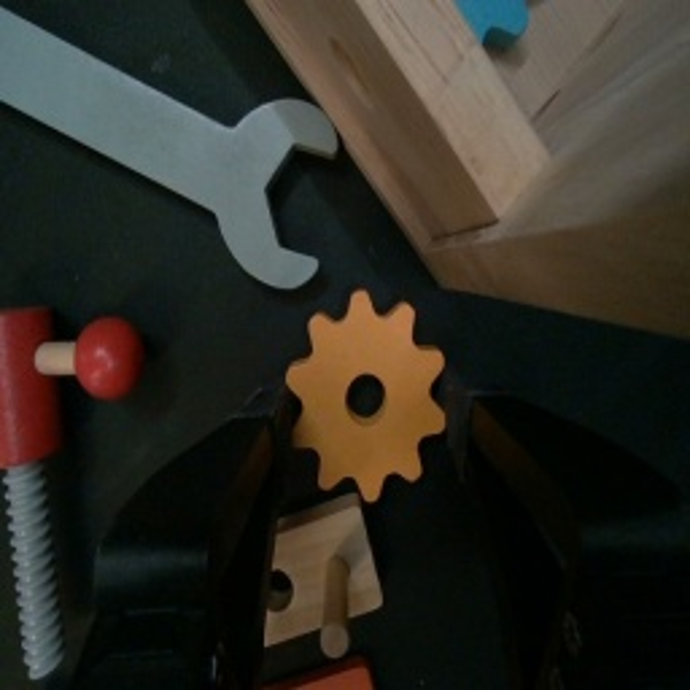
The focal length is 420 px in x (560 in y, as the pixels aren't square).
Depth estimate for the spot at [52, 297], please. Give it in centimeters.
14.6
